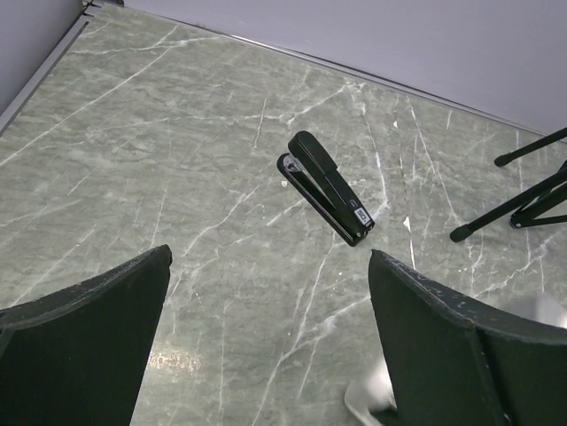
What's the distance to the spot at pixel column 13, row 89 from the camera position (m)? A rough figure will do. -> Close to 0.44 m.
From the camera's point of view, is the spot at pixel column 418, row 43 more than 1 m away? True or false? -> false
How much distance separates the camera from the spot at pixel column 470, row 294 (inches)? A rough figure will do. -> Approximately 17 in.
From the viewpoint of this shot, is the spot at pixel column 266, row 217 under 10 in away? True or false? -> false
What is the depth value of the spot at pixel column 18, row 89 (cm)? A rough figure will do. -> 45 cm, roughly.
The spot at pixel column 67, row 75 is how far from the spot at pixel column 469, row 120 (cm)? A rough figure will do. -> Somewhere around 67 cm.
